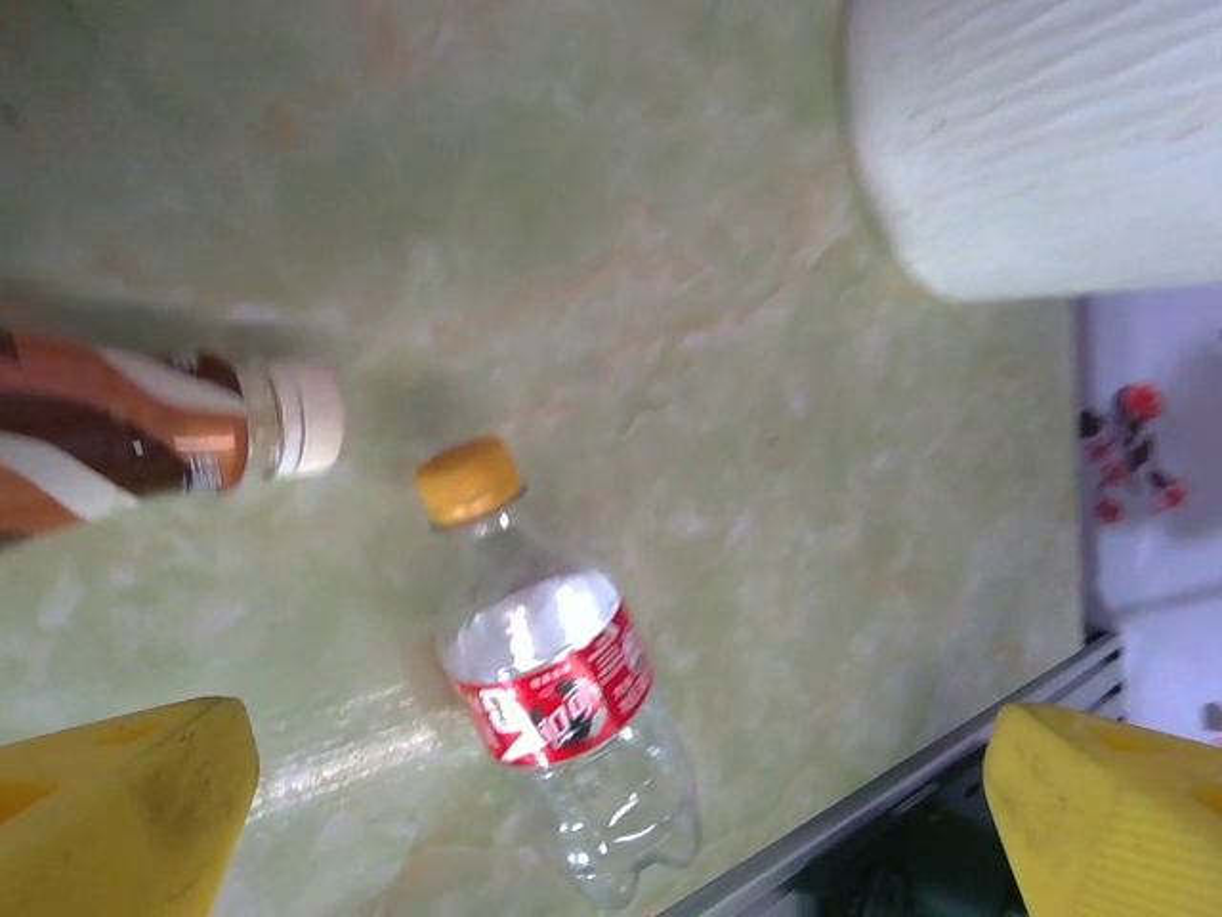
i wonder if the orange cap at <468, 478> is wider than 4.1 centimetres No.
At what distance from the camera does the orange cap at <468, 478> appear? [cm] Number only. 21.7
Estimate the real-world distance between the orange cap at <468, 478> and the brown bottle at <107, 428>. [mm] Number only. 88
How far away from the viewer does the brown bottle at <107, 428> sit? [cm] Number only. 16.4
